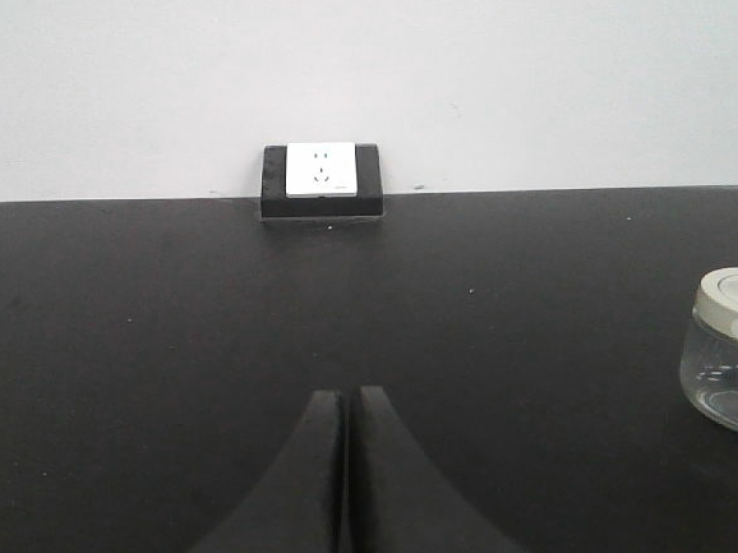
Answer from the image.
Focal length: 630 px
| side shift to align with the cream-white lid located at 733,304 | 21.8 cm to the right |
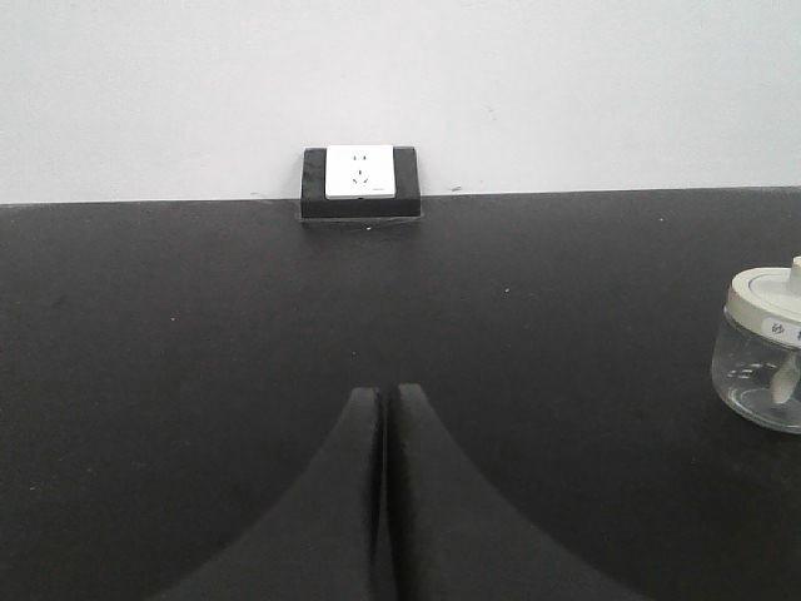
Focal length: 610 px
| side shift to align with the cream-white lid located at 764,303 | 21.8 cm to the right |
